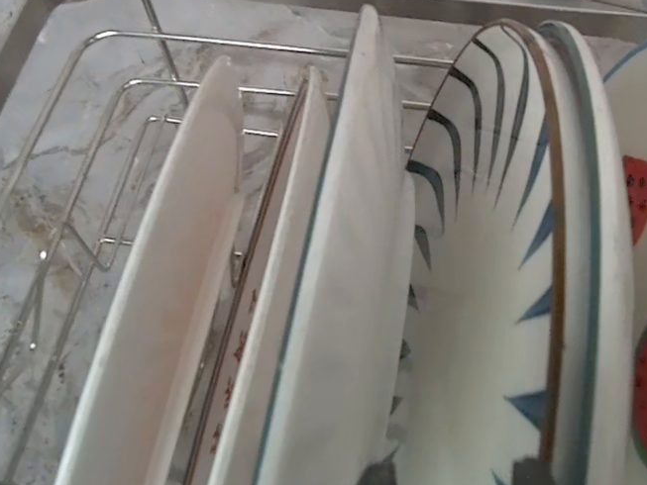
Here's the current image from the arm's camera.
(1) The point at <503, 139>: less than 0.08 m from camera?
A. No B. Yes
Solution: A. No
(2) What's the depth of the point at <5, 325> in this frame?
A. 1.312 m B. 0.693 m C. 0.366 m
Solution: C. 0.366 m
